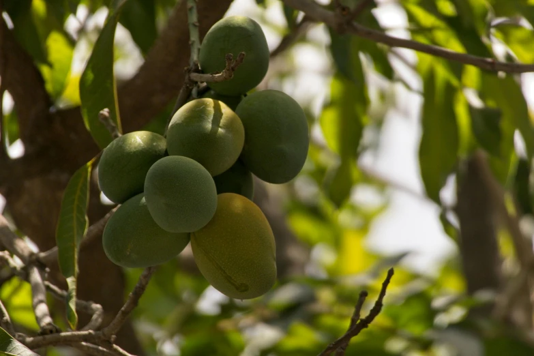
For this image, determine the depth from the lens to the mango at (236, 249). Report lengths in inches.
approx. 35.8 inches
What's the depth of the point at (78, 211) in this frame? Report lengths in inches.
approx. 40.6 inches
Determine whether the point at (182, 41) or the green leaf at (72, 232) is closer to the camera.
the green leaf at (72, 232)
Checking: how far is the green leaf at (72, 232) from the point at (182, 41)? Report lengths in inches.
approx. 15.5 inches
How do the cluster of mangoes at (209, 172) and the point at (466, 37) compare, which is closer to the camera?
the cluster of mangoes at (209, 172)
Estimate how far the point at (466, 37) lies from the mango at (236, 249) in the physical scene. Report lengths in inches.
approx. 23.2 inches
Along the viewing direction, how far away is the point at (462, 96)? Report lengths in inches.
approx. 58.7 inches
